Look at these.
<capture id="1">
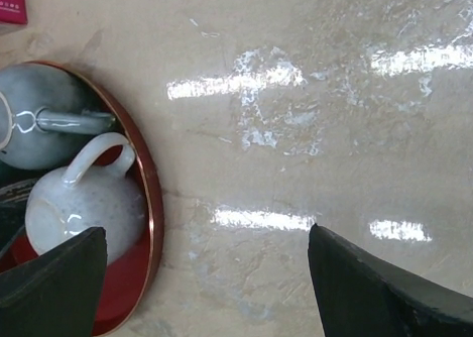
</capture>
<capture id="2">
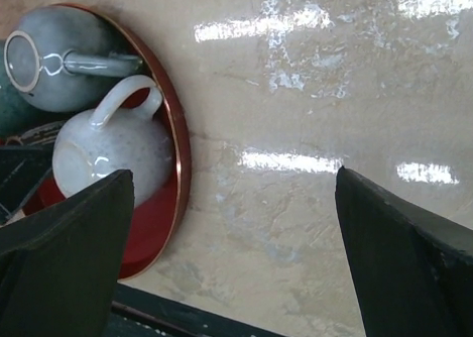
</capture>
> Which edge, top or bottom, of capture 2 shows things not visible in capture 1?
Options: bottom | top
bottom
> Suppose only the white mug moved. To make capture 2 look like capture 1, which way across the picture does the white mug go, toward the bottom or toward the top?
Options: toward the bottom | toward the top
toward the bottom
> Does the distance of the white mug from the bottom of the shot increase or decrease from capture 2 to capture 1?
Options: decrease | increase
decrease
